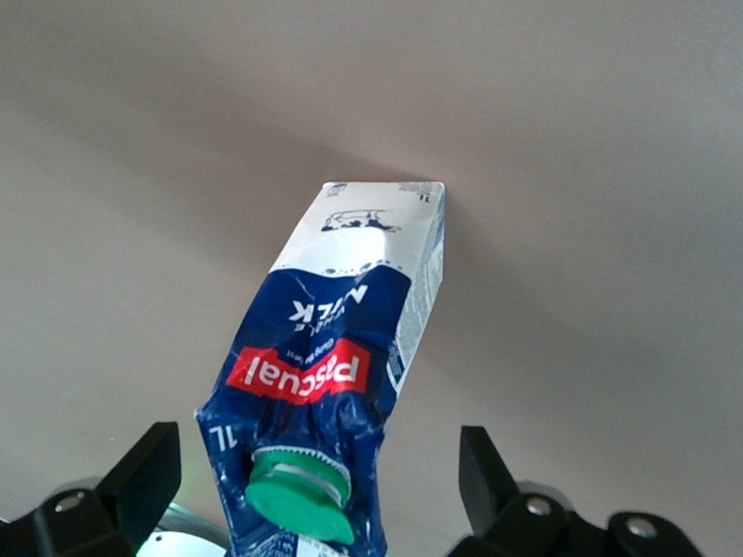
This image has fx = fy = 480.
<question>Euclidean distance, fingertips → the green cap seen at (297,489) in mm? Roughly is fine. Write numbers in words.</question>
<answer>Thirty-five millimetres</answer>
